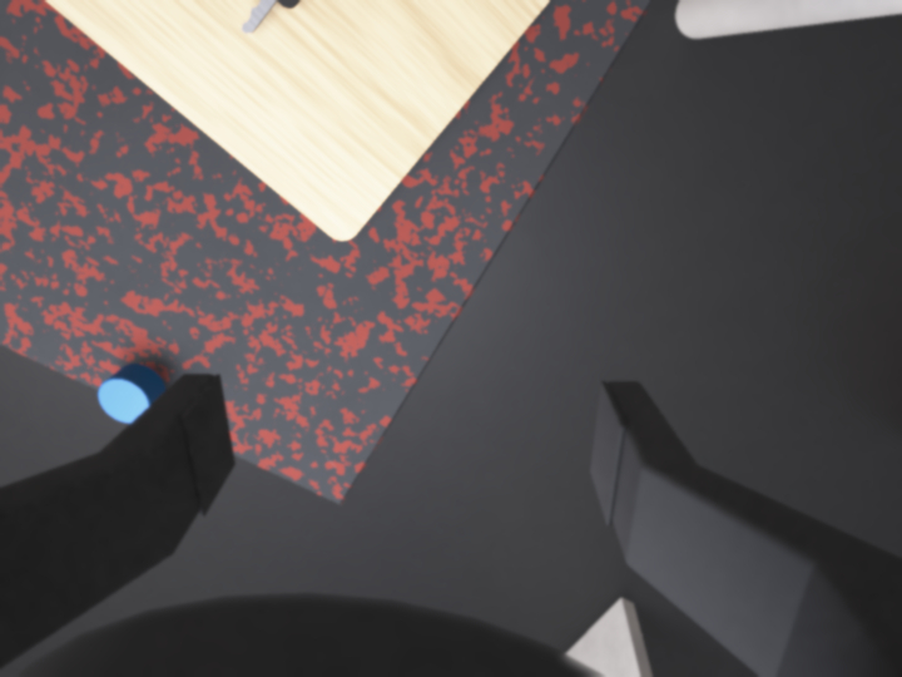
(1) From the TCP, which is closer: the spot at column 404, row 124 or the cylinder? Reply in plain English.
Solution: Of the spot at column 404, row 124 and the cylinder, the manipulator's fingertips sit nearer to the spot at column 404, row 124.
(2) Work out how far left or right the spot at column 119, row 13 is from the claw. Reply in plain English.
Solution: Measured sideways from the fingers, the position of the spot at column 119, row 13 is 0.175 m to the left.
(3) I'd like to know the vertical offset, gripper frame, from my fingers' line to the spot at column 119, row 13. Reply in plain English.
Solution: According to the wrist camera, the spot at column 119, row 13 sits relative to the claw's center line at 0.093 m up.
